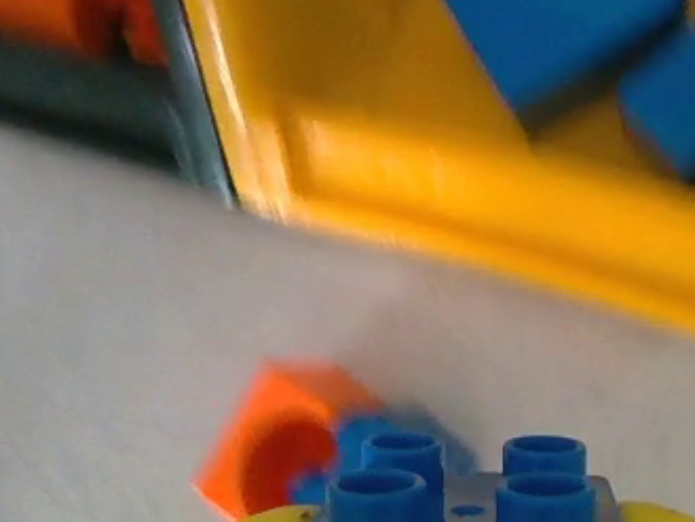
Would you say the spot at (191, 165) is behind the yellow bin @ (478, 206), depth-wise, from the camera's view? yes
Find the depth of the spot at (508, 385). 18.7 centimetres
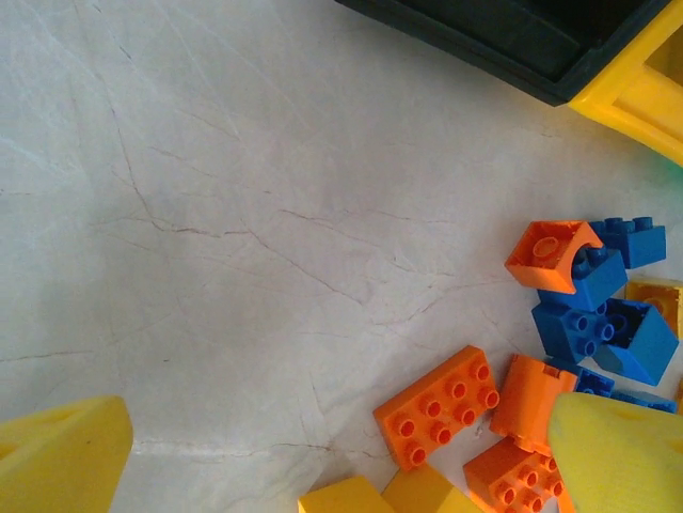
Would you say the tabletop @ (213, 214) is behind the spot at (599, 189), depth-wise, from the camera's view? no
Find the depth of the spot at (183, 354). 16.0 centimetres
